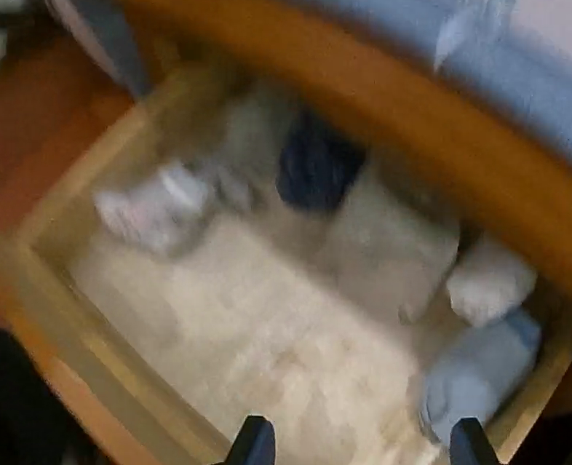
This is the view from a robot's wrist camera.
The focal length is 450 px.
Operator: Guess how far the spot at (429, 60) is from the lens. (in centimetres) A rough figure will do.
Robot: 13 centimetres
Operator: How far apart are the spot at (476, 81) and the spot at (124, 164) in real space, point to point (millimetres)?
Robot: 304 millimetres
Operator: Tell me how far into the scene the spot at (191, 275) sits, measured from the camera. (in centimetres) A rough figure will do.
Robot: 36 centimetres
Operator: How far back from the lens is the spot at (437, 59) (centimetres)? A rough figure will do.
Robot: 13 centimetres
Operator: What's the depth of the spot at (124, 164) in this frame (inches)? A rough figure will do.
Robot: 14 inches
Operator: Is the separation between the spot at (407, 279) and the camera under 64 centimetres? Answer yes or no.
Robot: Yes
